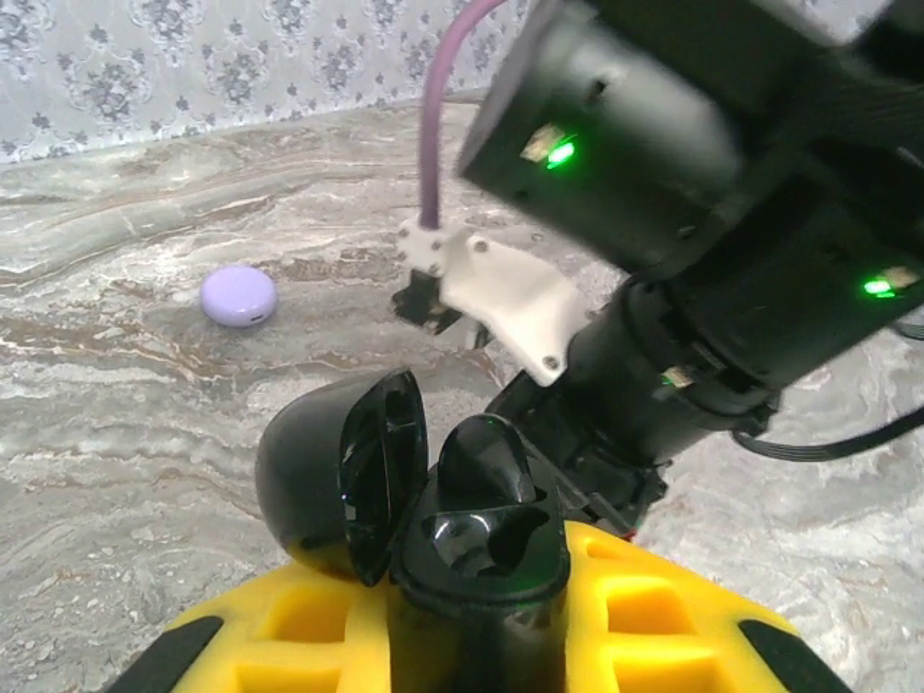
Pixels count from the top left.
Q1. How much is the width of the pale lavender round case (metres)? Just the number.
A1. 0.05

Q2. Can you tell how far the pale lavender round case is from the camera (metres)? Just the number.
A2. 0.38

